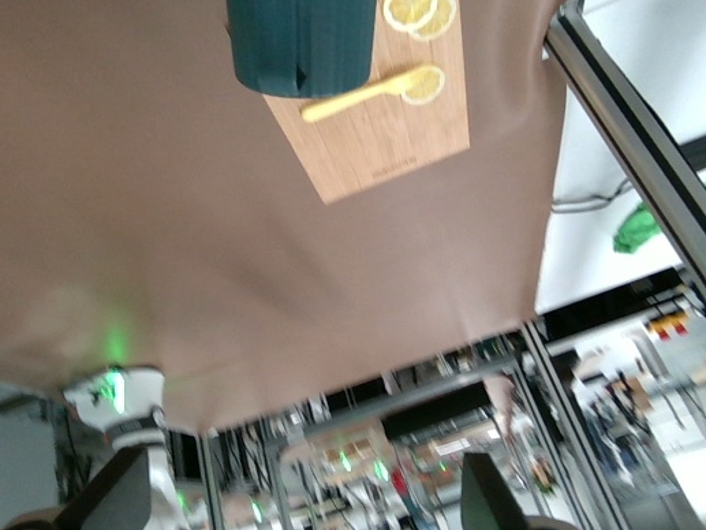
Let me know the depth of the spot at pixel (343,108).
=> 66.1 cm
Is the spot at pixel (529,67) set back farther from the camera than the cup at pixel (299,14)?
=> Yes
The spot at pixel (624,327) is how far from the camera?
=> 219.2 cm
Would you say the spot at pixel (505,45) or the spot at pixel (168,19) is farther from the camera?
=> The spot at pixel (505,45)
